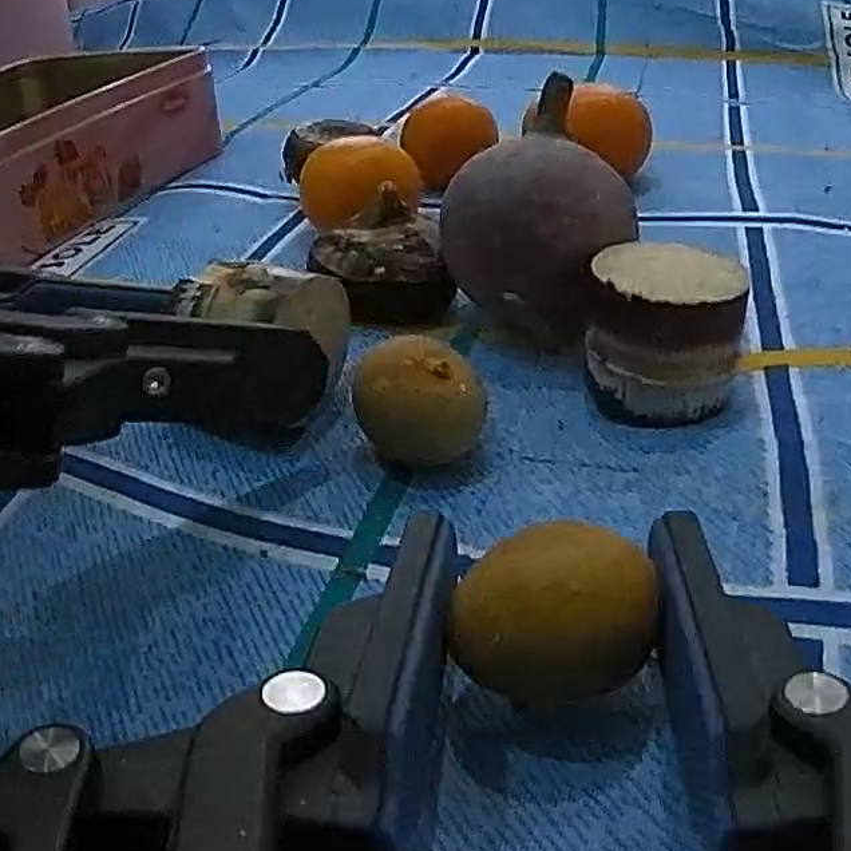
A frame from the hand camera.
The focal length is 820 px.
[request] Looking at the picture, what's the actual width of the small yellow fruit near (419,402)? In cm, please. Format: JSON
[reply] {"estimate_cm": 2.6}
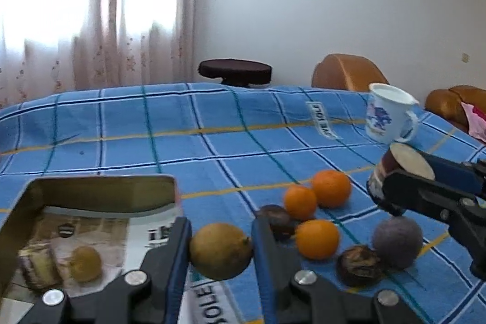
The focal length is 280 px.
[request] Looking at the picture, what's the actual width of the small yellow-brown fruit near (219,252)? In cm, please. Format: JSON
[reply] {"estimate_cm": 2.4}
